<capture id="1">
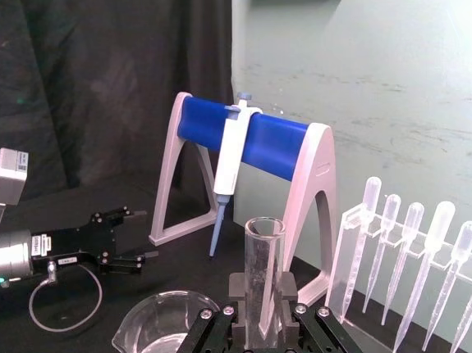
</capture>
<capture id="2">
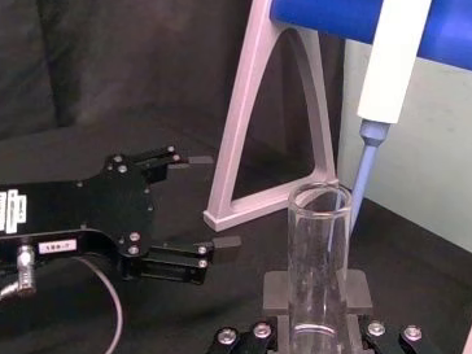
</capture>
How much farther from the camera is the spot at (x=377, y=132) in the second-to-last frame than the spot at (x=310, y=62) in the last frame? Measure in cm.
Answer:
20.9 cm
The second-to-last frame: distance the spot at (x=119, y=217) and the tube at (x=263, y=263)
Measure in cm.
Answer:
37.7 cm
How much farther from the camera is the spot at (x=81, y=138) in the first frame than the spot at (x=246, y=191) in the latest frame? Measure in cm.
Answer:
18.8 cm
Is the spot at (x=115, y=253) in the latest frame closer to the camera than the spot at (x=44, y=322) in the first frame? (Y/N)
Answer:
Y
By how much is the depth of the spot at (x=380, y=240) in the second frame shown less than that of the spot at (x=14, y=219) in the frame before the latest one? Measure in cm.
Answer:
16.4 cm
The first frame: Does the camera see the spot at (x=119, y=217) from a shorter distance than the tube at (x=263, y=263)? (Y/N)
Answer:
N
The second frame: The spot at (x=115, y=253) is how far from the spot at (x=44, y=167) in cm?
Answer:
35.6 cm
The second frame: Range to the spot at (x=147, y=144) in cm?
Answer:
69.8 cm
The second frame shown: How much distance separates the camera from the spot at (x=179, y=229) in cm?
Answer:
51.8 cm
